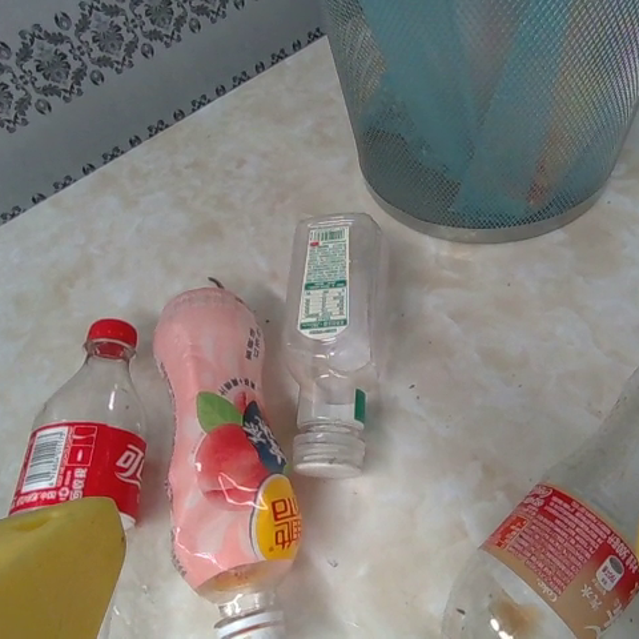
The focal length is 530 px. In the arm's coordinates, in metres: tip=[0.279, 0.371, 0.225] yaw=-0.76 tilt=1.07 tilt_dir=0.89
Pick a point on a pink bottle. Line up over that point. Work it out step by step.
Pink bottle: at (224, 453)
Where the gripper would land: (432, 632)
Offset right in the picture: about -0.096 m
Offset up in the picture: about 0.072 m
Picture right, in the arm's axes = (cos(yaw), sin(yaw)) = (cos(-0.76), sin(-0.76)) = (0.725, -0.689)
Picture up, in the arm's axes = (-sin(yaw), cos(yaw)) = (0.689, 0.725)
Move = offset right * picture right + offset up * picture up = -0.096 * (0.725, -0.689) + 0.072 * (0.689, 0.725) = (-0.020, 0.118) m
Target = tip + move = (0.279, 0.371) + (-0.020, 0.118) = (0.259, 0.489) m
Distance to move = sqrt((-0.020)^2 + 0.118^2) = 0.120 m
Lined up to begin with (within 0.02 m)? 0.120 >= 0.02, so no
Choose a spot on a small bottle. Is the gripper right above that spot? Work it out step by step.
Small bottle: at (77, 459)
Where the gripper would land: (432, 632)
Offset right in the picture: about -0.181 m
Offset up in the picture: about 0.075 m
Picture right, in the arm's axes = (cos(yaw), sin(yaw)) = (cos(-0.76), sin(-0.76)) = (0.725, -0.689)
Picture up, in the arm's axes = (-sin(yaw), cos(yaw)) = (0.689, 0.725)
Move = offset right * picture right + offset up * picture up = -0.181 * (0.725, -0.689) + 0.075 * (0.689, 0.725) = (-0.080, 0.179) m
Target = tip + move = (0.279, 0.371) + (-0.080, 0.179) = (0.199, 0.550) m
Distance to move = sqrt((-0.080)^2 + 0.179^2) = 0.196 m
Lined up (within 0.02 m)? 0.196 >= 0.02, so no
